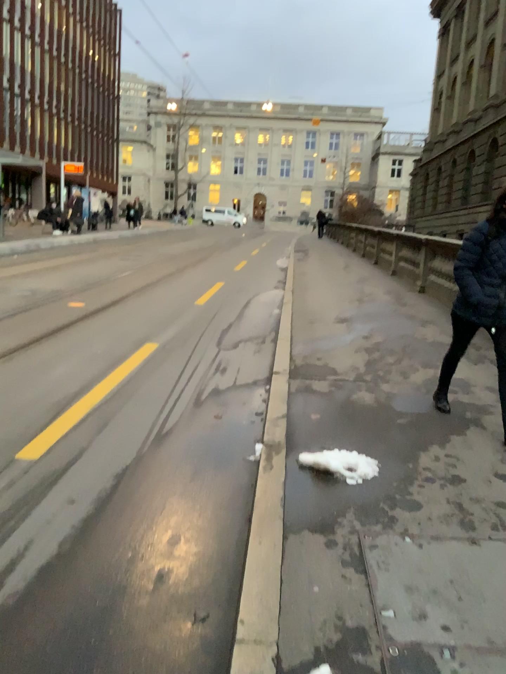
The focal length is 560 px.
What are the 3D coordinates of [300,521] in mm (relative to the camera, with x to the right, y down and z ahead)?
(233, 924, 2701)

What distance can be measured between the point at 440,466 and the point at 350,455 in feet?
1.72

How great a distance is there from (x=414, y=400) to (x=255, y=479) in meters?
1.82

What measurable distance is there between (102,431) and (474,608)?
257 centimetres

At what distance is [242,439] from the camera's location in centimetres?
387

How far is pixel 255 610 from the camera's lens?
6.81 ft

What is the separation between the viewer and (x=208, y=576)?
237 cm

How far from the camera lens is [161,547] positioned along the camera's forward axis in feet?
8.41

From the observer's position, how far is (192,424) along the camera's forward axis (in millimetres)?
4113

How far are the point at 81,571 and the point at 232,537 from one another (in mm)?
695

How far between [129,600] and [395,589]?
3.45 ft

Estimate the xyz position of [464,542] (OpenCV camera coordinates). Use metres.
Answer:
(0.96, 0.97, 2.55)

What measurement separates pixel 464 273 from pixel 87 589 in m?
2.91

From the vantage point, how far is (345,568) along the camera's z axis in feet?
7.66

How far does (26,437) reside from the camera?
3.73m

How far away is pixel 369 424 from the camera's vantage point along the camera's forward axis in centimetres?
397

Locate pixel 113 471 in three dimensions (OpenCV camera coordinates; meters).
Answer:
(-0.81, 0.83, 3.27)

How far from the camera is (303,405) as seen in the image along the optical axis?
4.37 meters
